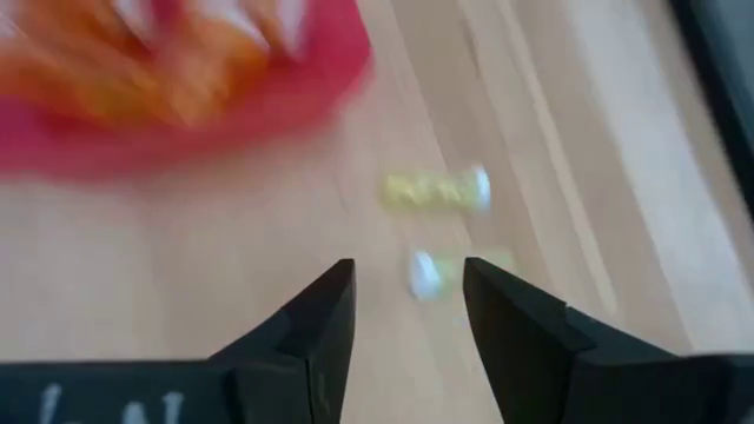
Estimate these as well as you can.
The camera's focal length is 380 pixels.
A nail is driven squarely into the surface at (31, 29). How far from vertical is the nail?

approx. 34 deg

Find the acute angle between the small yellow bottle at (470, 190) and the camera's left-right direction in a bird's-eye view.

approx. 8 deg

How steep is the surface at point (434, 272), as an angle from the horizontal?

approx. 0 deg

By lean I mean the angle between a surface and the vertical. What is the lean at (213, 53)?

approx. 84 deg

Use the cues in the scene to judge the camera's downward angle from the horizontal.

approx. 75 deg

